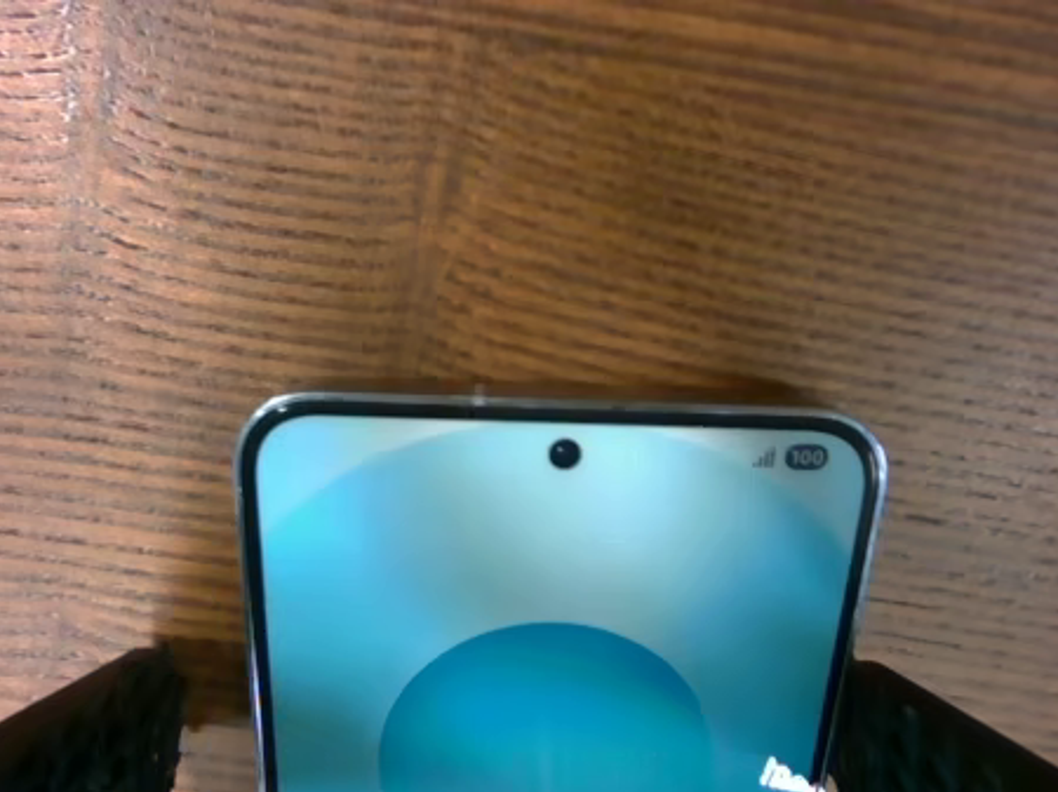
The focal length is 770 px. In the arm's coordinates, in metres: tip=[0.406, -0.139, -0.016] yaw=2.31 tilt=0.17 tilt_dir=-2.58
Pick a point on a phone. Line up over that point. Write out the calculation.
Phone: pixel (556, 574)
Spot straight below the gripper: (507, 695)
Gap right in the picture: about 0.005 m
Gap up in the picture: about 0.019 m
Picture right, in the arm's axes = (cos(yaw), sin(yaw)) = (cos(2.31), sin(2.31)) = (-0.674, 0.739)
Picture up, in the arm's axes = (-sin(yaw), cos(yaw)) = (-0.739, -0.674)
Move = gap right * picture right + gap up * picture up = 0.005 * (-0.674, 0.739) + 0.019 * (-0.739, -0.674) = (-0.017, -0.009) m
New position = tip + move = (0.406, -0.139) + (-0.017, -0.009) = (0.389, -0.148) m
Length of the move = sqrt((-0.017)^2 + (-0.009)^2) = 0.019 m
Lined up before moving (within 0.02 m)? 0.019 < 0.02, so yes
